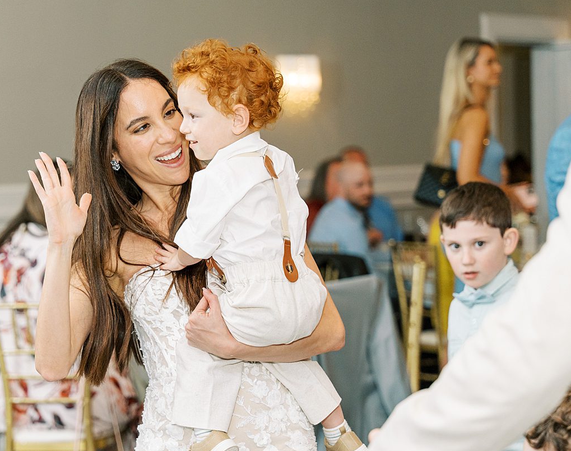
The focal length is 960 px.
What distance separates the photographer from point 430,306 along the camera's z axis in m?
5.76

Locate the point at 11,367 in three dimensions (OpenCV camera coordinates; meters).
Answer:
(-1.11, 0.57, 3.85)

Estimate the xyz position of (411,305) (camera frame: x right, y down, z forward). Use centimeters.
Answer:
(60, 38, 460)

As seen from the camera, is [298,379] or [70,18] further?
[70,18]

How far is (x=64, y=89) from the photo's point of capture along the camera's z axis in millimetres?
5952

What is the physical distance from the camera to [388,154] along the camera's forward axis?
815 cm

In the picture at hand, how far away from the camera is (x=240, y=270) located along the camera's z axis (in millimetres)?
1761

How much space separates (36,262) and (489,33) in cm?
616

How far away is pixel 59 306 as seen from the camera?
1.71m

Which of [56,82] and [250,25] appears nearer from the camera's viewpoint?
[56,82]

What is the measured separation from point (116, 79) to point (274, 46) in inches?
213

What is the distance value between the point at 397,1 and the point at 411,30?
281mm

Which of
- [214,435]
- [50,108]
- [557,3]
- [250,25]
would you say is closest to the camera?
[214,435]

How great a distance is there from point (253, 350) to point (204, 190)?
0.31 meters

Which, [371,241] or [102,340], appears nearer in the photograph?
[102,340]

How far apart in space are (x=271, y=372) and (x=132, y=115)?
59 cm

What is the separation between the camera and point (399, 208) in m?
8.21

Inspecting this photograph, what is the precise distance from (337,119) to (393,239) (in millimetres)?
1289

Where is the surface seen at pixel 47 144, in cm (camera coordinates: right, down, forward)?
(-147, -50, 590)

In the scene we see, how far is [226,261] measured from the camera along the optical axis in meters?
1.80

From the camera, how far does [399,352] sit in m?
4.01

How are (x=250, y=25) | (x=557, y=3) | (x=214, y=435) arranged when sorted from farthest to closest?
(x=557, y=3)
(x=250, y=25)
(x=214, y=435)

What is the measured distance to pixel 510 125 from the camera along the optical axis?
10320 millimetres
